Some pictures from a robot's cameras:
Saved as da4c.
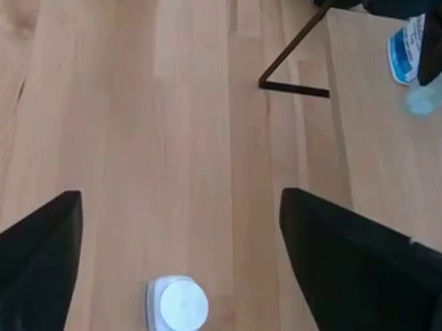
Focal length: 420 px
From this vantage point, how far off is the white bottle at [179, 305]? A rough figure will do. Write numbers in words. thirty-three centimetres
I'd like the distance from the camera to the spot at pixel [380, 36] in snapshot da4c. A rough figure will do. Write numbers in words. forty-one centimetres
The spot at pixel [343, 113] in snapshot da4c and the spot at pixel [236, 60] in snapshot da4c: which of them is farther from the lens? the spot at pixel [236, 60] in snapshot da4c
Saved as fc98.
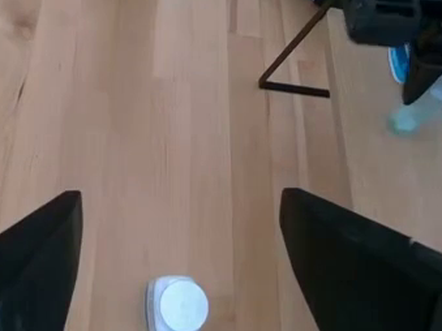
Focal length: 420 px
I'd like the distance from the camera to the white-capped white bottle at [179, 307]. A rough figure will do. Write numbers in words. thirty-three centimetres
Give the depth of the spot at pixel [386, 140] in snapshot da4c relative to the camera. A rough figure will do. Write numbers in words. thirty-seven centimetres
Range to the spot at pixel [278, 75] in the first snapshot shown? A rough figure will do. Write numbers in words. fifty-five centimetres
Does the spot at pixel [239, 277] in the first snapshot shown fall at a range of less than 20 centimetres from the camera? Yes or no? no
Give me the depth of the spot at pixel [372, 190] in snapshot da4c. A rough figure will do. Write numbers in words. thirty-five centimetres
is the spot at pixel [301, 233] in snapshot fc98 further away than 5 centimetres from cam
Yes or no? yes
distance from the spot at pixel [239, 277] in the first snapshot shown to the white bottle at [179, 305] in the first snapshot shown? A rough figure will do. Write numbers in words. twelve centimetres
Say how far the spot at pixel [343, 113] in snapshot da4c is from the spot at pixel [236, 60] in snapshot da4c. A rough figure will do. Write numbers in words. twenty-one centimetres
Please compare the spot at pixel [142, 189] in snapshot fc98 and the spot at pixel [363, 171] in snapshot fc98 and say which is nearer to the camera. the spot at pixel [363, 171] in snapshot fc98
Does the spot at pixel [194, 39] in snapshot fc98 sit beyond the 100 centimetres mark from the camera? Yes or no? no
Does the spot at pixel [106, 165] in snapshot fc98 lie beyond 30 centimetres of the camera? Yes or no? yes
